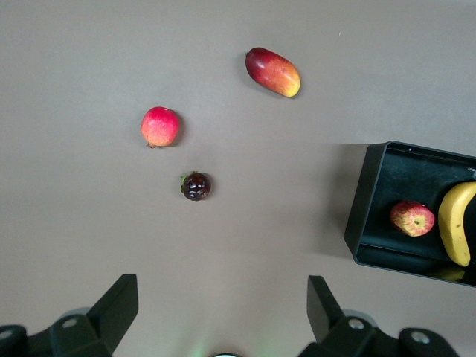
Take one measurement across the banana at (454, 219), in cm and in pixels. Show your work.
Actual size ≈ 16.3 cm
Edge pixels: (451, 259), (458, 184)
Apparent size = √((458 − 451)² + (259 − 184)²) = 75 px
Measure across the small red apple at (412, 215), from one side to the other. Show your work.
Actual size ≈ 6.7 cm
Edge pixels: (404, 233), (419, 203)
Apparent size = √((419 − 404)² + (233 − 203)²) = 34 px
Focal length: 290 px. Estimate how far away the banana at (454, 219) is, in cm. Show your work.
Distance = focal length × actual size / apparent size = 290 × 16.3 / 75 = 63.0 cm
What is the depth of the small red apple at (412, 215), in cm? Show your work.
Distance = focal length × actual size / apparent size = 290 × 6.7 / 34 = 57.1 cm
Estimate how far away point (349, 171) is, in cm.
62.6
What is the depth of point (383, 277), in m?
0.665
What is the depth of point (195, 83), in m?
0.608
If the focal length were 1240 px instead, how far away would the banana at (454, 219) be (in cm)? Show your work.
Distance = focal length × actual size / apparent size = 1240 × 16.3 / 75 = 269.5 cm
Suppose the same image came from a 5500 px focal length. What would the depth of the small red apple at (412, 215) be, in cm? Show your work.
Distance = focal length × actual size / apparent size = 5500 × 6.7 / 34 = 1083.8 cm
